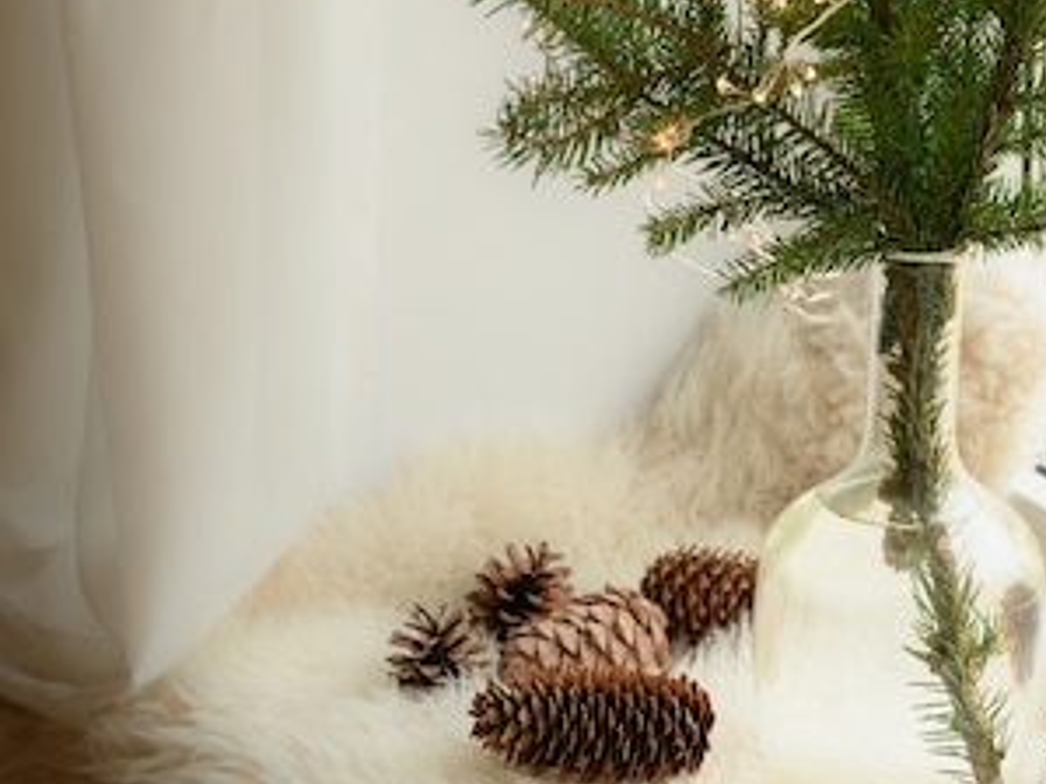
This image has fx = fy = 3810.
Need depth of the glass vase from the camera. I need it in cm.
=> about 162 centimeters
Need depth of the pine cone seen at (x=599, y=726) from the camera. I need it in cm.
=> about 169 centimeters
Need depth of point (x=474, y=316) from the camera. I need it in cm.
=> about 199 centimeters
